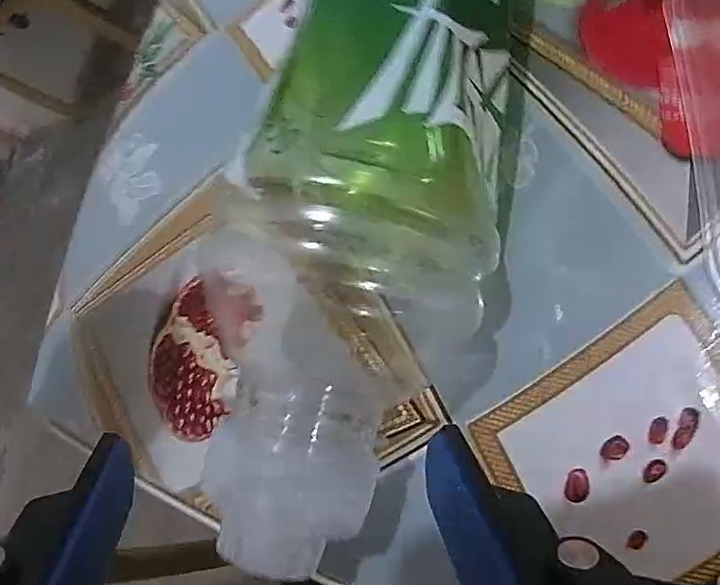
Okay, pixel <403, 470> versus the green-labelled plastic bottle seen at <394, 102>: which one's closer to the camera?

the green-labelled plastic bottle seen at <394, 102>

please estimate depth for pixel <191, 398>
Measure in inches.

about 8.0 inches

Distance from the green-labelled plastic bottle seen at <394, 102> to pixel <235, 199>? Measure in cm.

about 4.1 centimeters

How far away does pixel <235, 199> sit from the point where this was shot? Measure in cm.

about 12.5 centimeters

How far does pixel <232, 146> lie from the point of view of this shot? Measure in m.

about 0.227 meters

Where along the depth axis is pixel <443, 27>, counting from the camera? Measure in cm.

about 12.2 centimeters

